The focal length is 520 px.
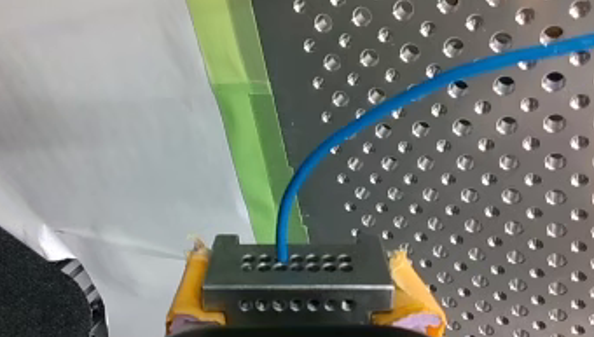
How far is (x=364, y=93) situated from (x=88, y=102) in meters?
0.21

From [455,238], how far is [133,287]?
1.113 ft

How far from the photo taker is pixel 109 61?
0.34 m

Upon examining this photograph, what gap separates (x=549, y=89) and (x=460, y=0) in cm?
5.5

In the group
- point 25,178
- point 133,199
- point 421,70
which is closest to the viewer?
point 421,70

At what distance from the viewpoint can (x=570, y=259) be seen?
0.27 metres

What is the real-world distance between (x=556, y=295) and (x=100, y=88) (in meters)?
0.31

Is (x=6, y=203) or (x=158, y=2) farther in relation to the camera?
(x=6, y=203)

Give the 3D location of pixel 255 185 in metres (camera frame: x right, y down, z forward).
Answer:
(-0.027, 0.011, 0.340)

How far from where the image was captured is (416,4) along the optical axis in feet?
0.79

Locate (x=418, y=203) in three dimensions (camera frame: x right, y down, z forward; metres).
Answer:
(0.068, 0.020, 0.295)

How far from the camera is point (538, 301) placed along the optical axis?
300 millimetres

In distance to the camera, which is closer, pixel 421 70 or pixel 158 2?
pixel 421 70

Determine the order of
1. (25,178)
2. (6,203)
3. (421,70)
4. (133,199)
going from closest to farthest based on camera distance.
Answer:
(421,70), (133,199), (25,178), (6,203)

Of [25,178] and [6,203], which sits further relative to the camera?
[6,203]

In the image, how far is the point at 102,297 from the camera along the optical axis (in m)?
0.57

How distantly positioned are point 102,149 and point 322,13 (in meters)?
0.23

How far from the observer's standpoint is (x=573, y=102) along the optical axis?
0.24 m

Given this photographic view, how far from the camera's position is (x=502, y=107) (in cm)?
24.7

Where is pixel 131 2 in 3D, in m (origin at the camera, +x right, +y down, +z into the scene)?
(-0.095, -0.095, 0.307)

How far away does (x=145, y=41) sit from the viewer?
32.0 cm

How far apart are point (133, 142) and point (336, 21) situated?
0.19 meters

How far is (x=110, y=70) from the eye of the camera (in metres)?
0.35
